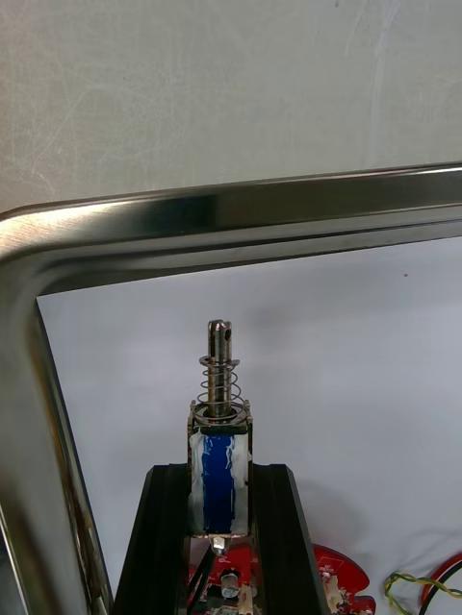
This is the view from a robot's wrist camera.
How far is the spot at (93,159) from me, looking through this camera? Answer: 0.118 meters.
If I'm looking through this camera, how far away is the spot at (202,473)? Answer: 0.091 meters.
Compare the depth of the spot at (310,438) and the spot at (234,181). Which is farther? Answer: The spot at (310,438).
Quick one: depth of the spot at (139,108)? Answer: 0.116 meters.
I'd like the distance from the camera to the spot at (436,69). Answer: 0.125 meters.
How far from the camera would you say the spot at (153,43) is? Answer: 0.113 meters.
